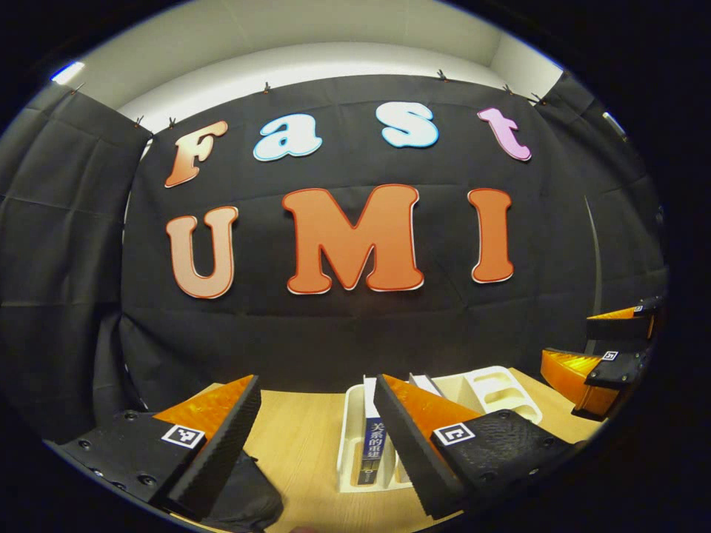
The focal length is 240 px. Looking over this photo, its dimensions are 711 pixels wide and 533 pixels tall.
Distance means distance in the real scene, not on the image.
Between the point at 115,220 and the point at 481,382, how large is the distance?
1563mm

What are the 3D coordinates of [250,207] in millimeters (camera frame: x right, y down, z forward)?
(-327, -218, 681)

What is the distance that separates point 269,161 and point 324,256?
412mm

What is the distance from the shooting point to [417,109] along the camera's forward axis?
662 mm

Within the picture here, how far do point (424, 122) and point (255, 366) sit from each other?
1138 millimetres

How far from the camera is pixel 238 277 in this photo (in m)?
0.69

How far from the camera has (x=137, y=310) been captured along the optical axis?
710 millimetres

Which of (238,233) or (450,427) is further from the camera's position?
(238,233)

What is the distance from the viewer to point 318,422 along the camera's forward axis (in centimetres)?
54.0

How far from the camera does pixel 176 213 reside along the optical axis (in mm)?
707

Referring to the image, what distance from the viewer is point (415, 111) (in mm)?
663

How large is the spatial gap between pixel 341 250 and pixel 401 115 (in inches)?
23.21

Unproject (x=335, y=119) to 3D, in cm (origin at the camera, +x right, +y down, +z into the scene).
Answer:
(-3.9, -58.0, 67.7)

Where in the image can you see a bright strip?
(67, 72)

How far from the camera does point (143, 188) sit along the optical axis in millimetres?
726

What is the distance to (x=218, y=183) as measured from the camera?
0.69 meters
